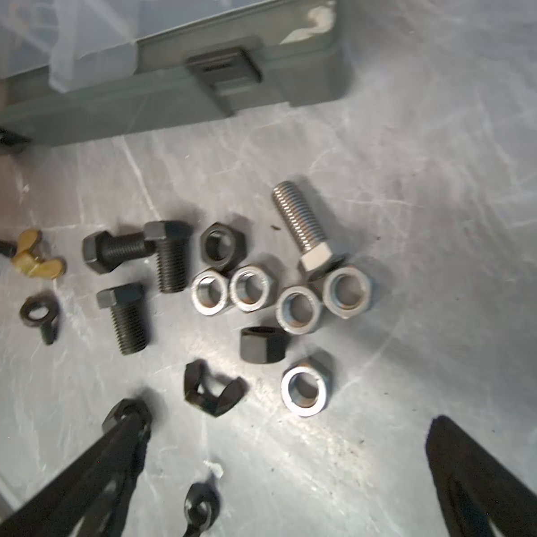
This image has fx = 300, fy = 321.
Approach-axis distance from fingertips to the brass wing nut at pixel (27,262), please.
Answer: approx. 13.5 cm
how far forward along the approach axis is the silver nut at pixel (346,310) relative to the finger tips
Answer: approx. 5.9 cm
In gripper terms, how much left/right and up/down until the tool tip points at the silver nut at pixel (346,310)?
Answer: 3.2 cm to the right / 0.1 cm up
Estimate the straight-line distance from the gripper tips to the black hex nut at pixel (262,342).
Answer: approx. 5.6 cm
Relative to the hand, does the brass wing nut at pixel (27,262) fall on the left or right?
Answer: left
